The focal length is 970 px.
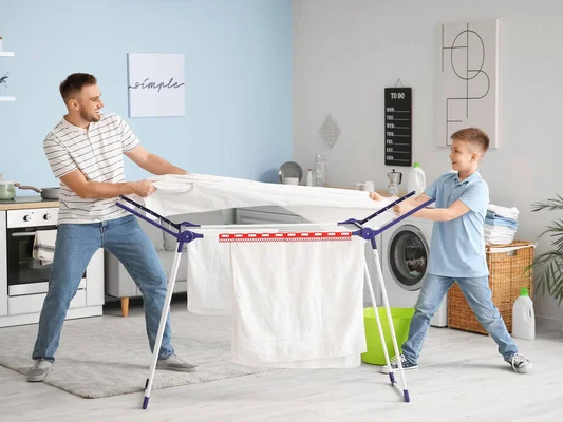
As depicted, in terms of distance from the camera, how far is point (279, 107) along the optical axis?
7.98 m

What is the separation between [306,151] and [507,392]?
3.77m

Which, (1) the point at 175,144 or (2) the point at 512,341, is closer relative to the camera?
(2) the point at 512,341

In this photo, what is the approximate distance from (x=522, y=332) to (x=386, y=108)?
214 centimetres

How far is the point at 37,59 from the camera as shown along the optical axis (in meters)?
6.66

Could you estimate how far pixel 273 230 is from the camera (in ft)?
13.8

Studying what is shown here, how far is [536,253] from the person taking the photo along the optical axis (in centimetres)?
614

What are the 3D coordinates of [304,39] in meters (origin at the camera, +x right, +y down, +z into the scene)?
(0.19, -1.39, 7.88)

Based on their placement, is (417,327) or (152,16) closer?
(417,327)

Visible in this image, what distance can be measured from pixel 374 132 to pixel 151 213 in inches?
128

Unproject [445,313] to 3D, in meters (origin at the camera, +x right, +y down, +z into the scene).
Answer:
(1.01, 0.64, 6.04)

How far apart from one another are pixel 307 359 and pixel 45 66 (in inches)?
140

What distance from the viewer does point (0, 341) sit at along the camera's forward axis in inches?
224

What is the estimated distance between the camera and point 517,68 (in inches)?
242

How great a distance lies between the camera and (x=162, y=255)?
6675mm

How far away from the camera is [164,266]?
6.62 metres

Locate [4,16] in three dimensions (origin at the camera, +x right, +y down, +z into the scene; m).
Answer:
(-1.85, -1.30, 6.49)

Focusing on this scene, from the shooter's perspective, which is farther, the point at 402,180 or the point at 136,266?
the point at 402,180

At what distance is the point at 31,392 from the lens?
4530mm

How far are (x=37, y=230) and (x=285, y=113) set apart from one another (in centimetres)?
261

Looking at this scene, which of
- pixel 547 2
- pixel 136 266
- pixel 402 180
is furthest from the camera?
pixel 402 180

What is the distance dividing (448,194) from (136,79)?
3067mm

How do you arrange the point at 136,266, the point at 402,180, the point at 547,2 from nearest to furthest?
the point at 136,266, the point at 547,2, the point at 402,180
